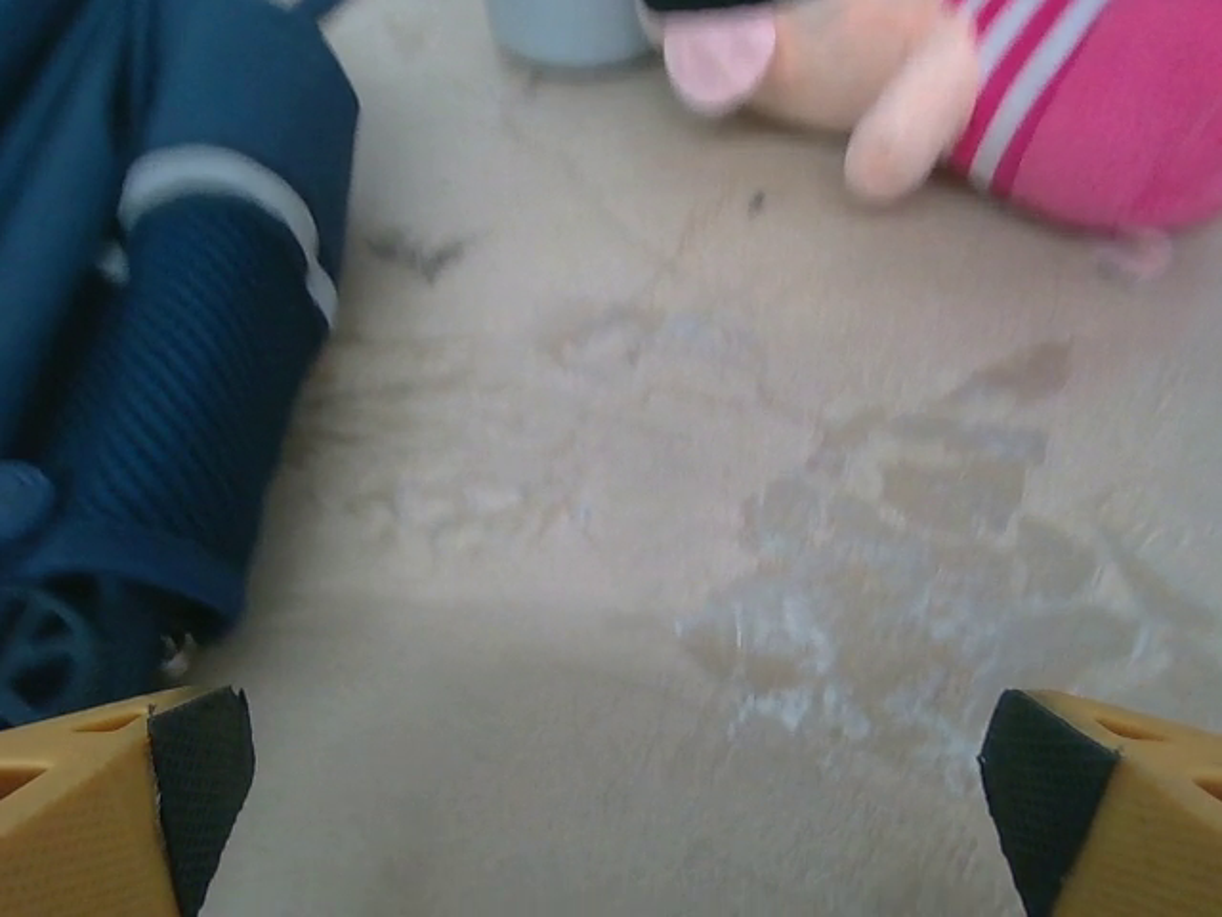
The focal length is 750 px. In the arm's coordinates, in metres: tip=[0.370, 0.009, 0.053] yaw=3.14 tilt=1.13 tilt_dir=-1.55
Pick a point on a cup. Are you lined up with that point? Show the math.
Cup: pixel (564, 29)
Spot straight below the gripper: (624, 804)
Offset right in the image ≈ -0.017 m
Offset up in the image ≈ 0.234 m
Image right, in the arm's axes = (cos(yaw), sin(yaw)) = (cos(3.14), sin(3.14)) = (-1.000, 0.002)
Image up, in the arm's axes = (-sin(yaw), cos(yaw)) = (-0.002, -1.000)
Move = offset right · image right + offset up · image up = -0.017 · (-1.000, 0.002) + 0.234 · (-0.002, -1.000) = (0.017, -0.234) m
New position = tip + move = (0.370, 0.009) + (0.017, -0.234) = (0.387, -0.225) m
Distance to move = √(0.017² + (-0.234)²) = 0.235 m
Lined up (within 0.02 m)? 0.235 ≥ 0.02, so no
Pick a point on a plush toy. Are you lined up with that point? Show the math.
Plush toy: pixel (1070, 106)
Spot straight below the gripper: (624, 804)
Offset right in the image ≈ 0.102 m
Offset up in the image ≈ 0.132 m
Image right, in the arm's axes = (cos(yaw), sin(yaw)) = (cos(3.14), sin(3.14)) = (-1.000, 0.002)
Image up, in the arm's axes = (-sin(yaw), cos(yaw)) = (-0.002, -1.000)
Move = offset right · image right + offset up · image up = 0.102 · (-1.000, 0.002) + 0.132 · (-0.002, -1.000) = (-0.102, -0.132) m
New position = tip + move = (0.370, 0.009) + (-0.102, -0.132) = (0.268, -0.123) m
Distance to move = √((-0.102)² + (-0.132)²) = 0.167 m
Lined up (within 0.02 m)? 0.167 ≥ 0.02, so no
